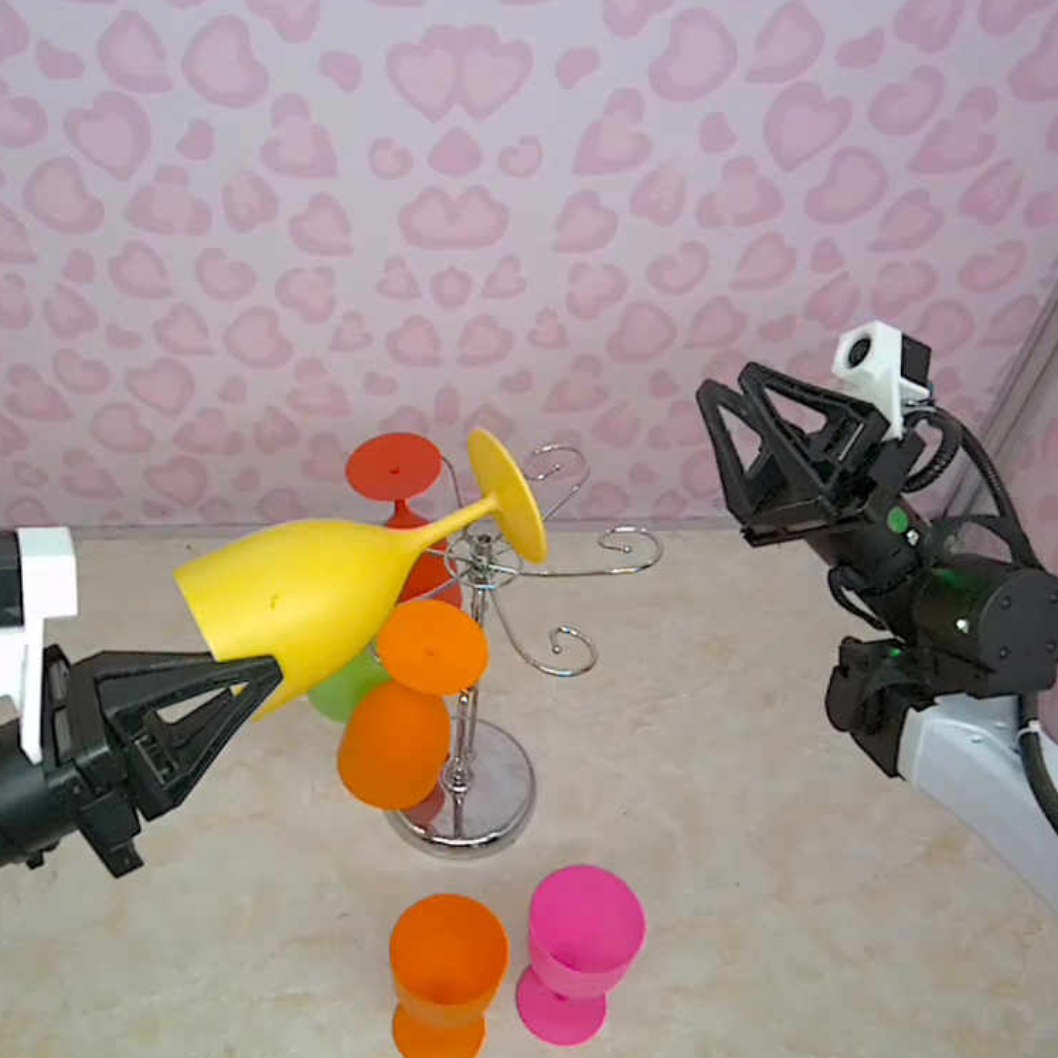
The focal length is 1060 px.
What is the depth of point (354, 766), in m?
0.82
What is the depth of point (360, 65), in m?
0.89
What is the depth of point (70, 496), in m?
1.23
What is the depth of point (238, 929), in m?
0.93
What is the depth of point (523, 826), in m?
0.98
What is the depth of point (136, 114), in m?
0.91
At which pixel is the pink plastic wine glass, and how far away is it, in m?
(582, 921), 0.761 m
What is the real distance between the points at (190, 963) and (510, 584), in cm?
43.6
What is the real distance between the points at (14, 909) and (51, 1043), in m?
0.13
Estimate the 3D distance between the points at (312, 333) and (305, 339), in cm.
1.2
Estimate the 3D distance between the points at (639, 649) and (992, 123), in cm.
56.5
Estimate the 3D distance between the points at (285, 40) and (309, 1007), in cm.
79.8
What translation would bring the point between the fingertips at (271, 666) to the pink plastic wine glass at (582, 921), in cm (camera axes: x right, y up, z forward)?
19.2, -19.5, 27.7
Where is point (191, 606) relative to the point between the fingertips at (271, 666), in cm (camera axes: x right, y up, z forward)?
-3.4, 2.7, -1.0
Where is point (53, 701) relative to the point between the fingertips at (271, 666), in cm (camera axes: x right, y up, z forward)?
-9.0, -1.4, -3.0
